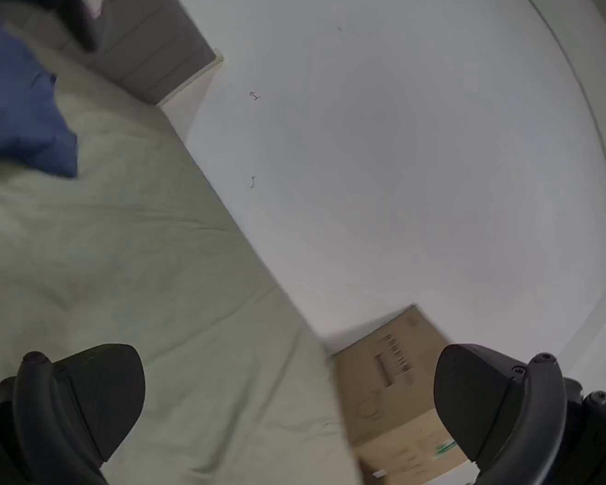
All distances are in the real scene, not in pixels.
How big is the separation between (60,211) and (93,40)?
590 millimetres

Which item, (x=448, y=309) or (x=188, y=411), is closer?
(x=188, y=411)

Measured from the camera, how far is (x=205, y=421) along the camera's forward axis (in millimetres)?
317

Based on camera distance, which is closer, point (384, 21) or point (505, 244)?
point (384, 21)

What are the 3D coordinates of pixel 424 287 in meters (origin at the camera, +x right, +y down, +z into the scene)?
(0.604, 0.228, 1.207)

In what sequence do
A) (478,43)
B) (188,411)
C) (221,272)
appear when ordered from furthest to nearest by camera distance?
(478,43)
(221,272)
(188,411)

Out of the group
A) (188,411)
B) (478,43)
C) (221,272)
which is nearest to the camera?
(188,411)

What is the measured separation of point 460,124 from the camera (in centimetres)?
104.0

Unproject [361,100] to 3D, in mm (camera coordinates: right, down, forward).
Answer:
(271, -628, 1033)

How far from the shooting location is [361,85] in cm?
101.8

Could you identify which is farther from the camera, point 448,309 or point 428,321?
point 448,309

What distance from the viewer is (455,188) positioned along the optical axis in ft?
3.62

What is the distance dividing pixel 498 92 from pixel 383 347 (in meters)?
1.44

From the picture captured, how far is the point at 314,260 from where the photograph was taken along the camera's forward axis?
117.9 centimetres

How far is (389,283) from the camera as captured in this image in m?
1.20

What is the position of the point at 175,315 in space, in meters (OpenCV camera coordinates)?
(-0.225, 0.133, 0.420)

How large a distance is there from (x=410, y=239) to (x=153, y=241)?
3.467 feet

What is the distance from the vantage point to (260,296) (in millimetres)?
823

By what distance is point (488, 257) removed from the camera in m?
1.17

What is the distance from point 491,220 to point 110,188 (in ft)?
5.05

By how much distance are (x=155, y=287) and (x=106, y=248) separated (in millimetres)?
111

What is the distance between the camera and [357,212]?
3.722 feet

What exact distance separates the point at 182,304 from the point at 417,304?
3.711 feet
